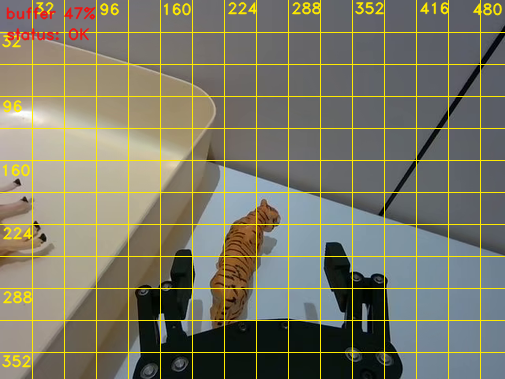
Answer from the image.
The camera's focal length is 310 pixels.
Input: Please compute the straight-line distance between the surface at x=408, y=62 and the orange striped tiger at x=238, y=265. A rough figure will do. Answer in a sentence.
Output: My estimate is 18cm.
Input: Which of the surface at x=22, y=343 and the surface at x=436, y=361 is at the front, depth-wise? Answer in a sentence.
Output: It's the surface at x=22, y=343.
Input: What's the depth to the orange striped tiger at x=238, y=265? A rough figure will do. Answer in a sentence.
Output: I'd say 19cm.
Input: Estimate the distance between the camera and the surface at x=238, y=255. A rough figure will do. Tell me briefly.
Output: Close to 20cm.
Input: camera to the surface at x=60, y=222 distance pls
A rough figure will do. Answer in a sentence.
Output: Its depth is about 25cm.
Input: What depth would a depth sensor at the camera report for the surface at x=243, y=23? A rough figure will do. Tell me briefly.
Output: 23cm, roughly.
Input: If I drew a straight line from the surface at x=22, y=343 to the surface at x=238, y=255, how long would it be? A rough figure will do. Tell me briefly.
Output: roughly 14cm
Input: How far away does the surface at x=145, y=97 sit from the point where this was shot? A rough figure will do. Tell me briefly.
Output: 29cm or so.
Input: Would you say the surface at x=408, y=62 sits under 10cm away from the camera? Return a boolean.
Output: false
